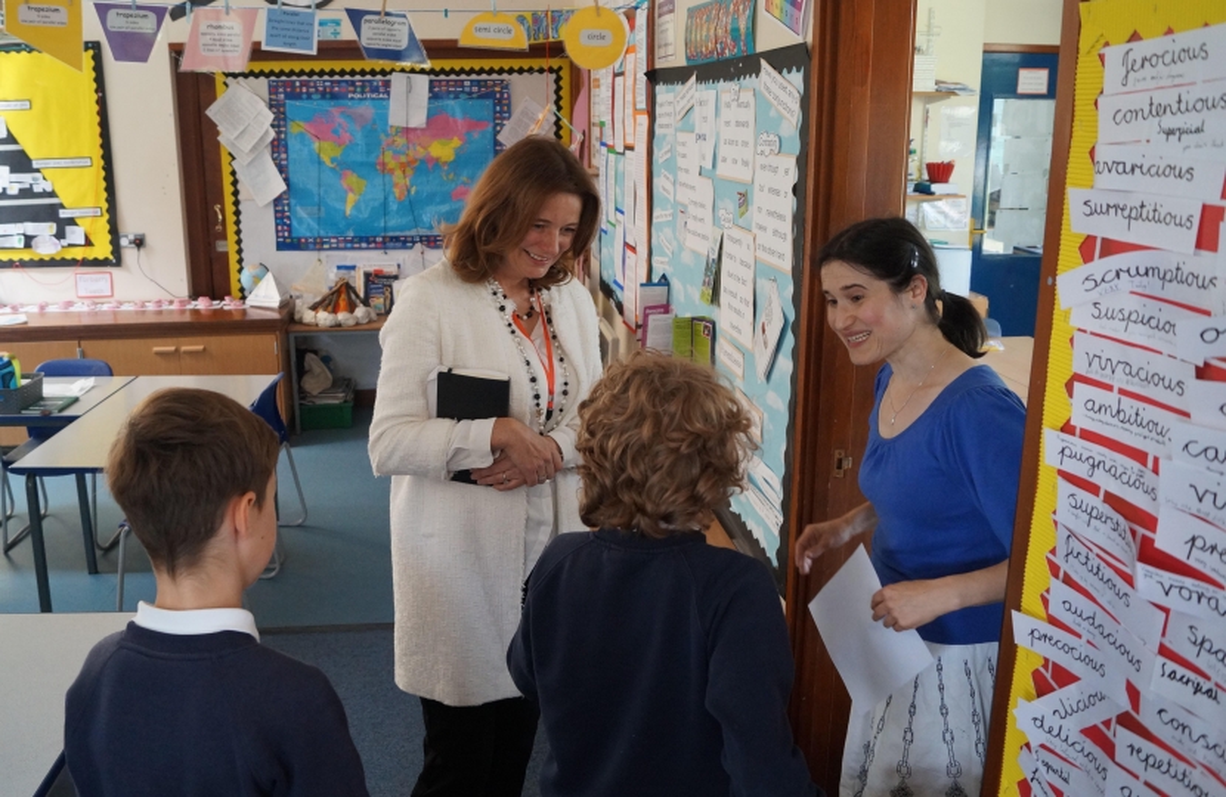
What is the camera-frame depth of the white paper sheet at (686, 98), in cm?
279.3
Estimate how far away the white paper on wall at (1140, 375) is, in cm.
96.3
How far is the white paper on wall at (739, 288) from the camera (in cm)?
231.8
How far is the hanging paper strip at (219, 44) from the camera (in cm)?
322.3
